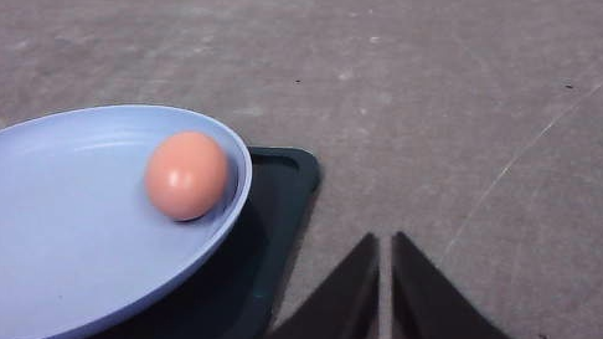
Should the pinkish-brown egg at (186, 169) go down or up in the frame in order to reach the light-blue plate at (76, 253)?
down
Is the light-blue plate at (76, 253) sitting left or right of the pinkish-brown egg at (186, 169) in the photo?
left
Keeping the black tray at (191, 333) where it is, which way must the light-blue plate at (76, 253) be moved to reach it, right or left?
right
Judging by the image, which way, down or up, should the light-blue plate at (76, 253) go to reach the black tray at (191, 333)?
down
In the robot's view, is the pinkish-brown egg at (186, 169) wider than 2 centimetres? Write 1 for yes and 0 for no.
1
